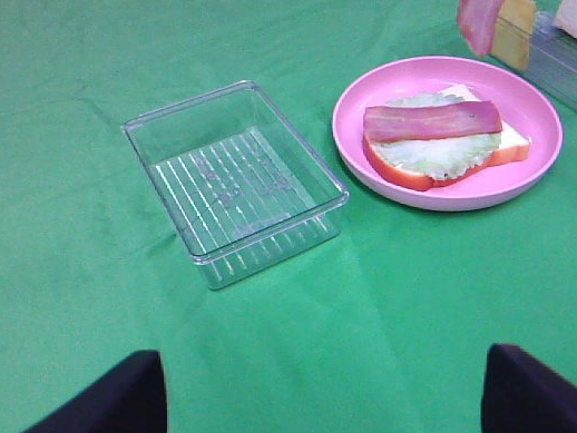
Is the bacon strip at (387, 124) less than 75 cm from the gripper's fingertips?
Answer:
yes
